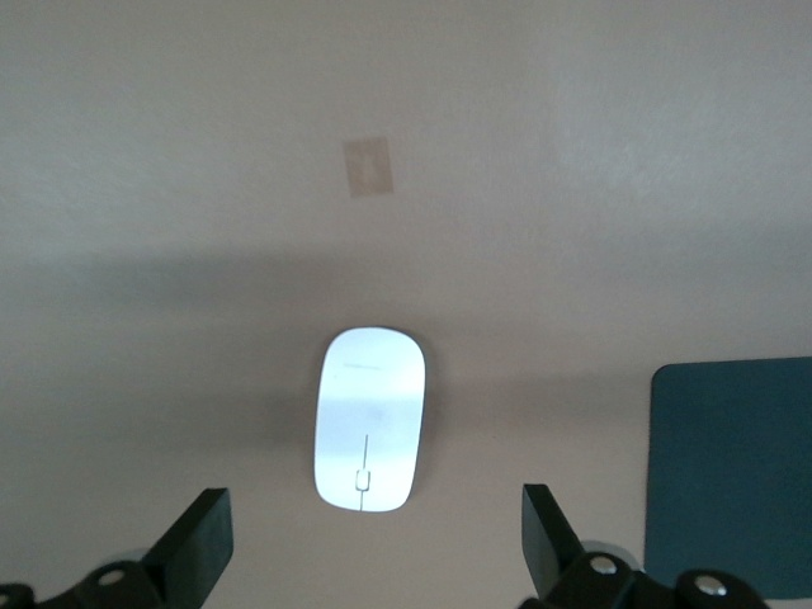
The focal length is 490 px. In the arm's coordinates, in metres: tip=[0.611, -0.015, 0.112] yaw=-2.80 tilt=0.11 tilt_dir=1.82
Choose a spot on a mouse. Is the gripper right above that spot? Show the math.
Mouse: pixel (369, 420)
Going straight down, the gripper lands at: (393, 377)
Gap right in the image ≈ -0.014 m
Gap up in the image ≈ -0.025 m
Image right, in the arm's axes = (cos(yaw), sin(yaw)) = (cos(-2.80), sin(-2.80)) = (-0.942, -0.335)
Image up, in the arm's axes = (-sin(yaw), cos(yaw)) = (0.335, -0.942)
Move = gap right * image right + gap up * image up = -0.014 * (-0.942, -0.335) + (-0.025) * (0.335, -0.942) = (0.005, 0.028) m
Goal = tip + move = (0.611, -0.015) + (0.005, 0.028) = (0.616, 0.013) m
Distance to move = sqrt(0.005^2 + 0.028^2) = 0.028 m
Lined up (within 0.02 m)? 0.028 >= 0.02, so no
